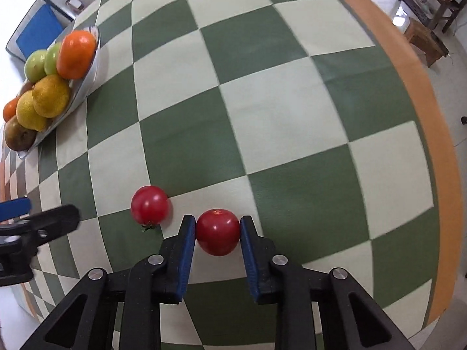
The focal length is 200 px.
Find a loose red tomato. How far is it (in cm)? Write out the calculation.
Position in the image: (150, 205)
Edge pixels: (140, 188), (159, 224)
Size in pixels = sqrt((159 - 140)^2 + (224 - 188)^2) = 41 px
True size ≈ 2.9 cm
Depth = focal length * true size / size in pixels = 200 * 2.9 / 41 = 14.1 cm
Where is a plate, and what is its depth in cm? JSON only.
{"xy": [87, 85], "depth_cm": 18.0}
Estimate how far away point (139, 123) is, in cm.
16.9
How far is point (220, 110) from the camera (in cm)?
14.6
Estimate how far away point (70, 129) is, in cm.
20.5
